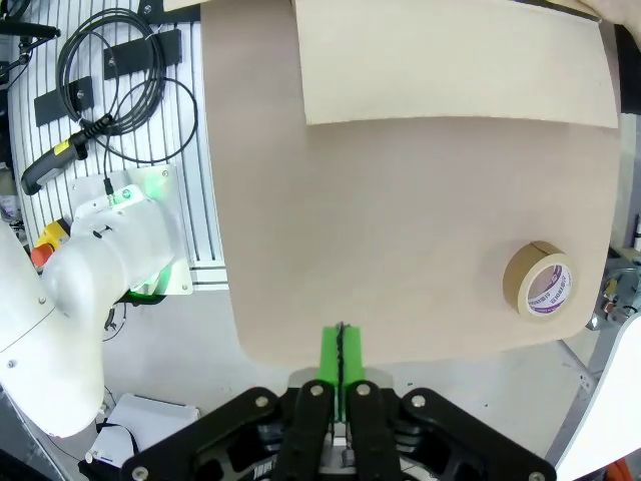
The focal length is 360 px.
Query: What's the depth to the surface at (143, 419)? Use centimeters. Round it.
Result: Roughly 155 centimeters from the viewpoint.
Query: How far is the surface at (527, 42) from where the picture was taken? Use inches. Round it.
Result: 10 inches or so.
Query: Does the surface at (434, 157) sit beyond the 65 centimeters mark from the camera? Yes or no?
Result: no
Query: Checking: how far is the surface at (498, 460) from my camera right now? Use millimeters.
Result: Somewhere near 75 millimeters.
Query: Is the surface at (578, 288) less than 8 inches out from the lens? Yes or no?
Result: no
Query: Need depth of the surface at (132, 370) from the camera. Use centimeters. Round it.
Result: It's 165 centimeters away.
